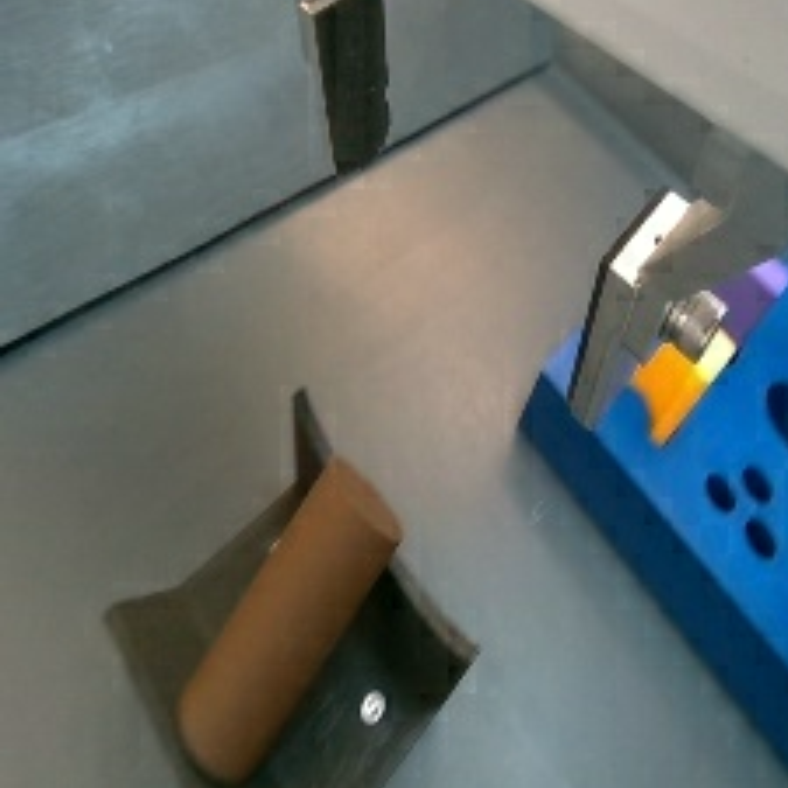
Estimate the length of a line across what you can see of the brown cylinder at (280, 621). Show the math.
Actual span ≈ 3.9 cm
Endpoints: (242, 597), (328, 651)
Span in pixels = √((328 - 242)² + (651 - 597)²) = 102 px
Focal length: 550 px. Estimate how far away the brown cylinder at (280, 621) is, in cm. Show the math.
Depth = focal length × actual span / span in pixels = 550 × 3.9 / 102 = 21.0 cm
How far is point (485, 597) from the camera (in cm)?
30.7
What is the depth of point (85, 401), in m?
0.313
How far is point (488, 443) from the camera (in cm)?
35.3
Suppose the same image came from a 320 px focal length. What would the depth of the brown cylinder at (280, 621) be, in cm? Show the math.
Depth = focal length × actual span / span in pixels = 320 × 3.9 / 102 = 12.2 cm
